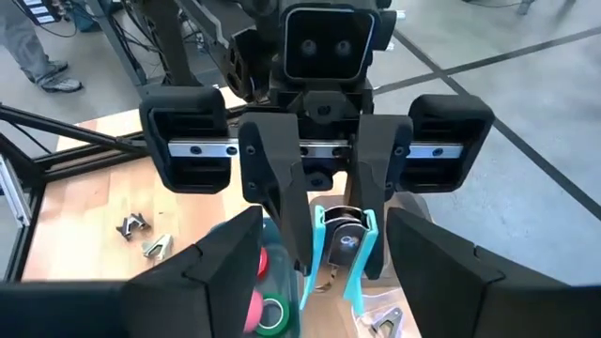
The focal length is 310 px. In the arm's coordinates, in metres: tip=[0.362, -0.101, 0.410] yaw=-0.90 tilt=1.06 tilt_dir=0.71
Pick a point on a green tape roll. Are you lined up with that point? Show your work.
Green tape roll: pixel (272, 299)
Where the gripper would land, going straight down: (328, 222)
Offset right in the image ≈ -0.080 m
Offset up in the image ≈ 0.093 m (as if seen from straight overhead; perspective puts the point's pixel below the landing spot)
Image right, in the arm's axes = (cos(yaw), sin(yaw)) = (cos(-0.90), sin(-0.90)) = (0.622, -0.783)
Image up, in the arm's axes = (-sin(yaw), cos(yaw)) = (0.783, 0.622)
Move = offset right * image right + offset up * image up = -0.080 * (0.622, -0.783) + 0.093 * (0.783, 0.622) = (0.023, 0.120) m
Target = tip + move = (0.362, -0.101) + (0.023, 0.120) = (0.385, 0.019) m
Distance to move = sqrt(0.023^2 + 0.120^2) = 0.122 m
Lined up (within 0.02 m)? 0.122 >= 0.02, so no
